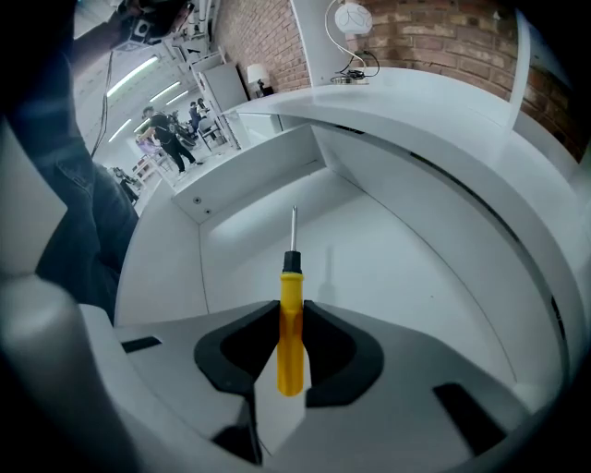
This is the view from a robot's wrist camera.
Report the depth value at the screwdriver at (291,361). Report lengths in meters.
approximately 0.09 m
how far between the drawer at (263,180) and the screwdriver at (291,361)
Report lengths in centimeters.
approximately 29 cm
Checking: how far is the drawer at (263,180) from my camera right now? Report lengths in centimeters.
approximately 27 cm
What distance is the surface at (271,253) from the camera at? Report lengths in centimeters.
approximately 19 cm
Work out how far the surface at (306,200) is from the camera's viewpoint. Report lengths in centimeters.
approximately 23 cm
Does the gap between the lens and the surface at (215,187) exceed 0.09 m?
yes
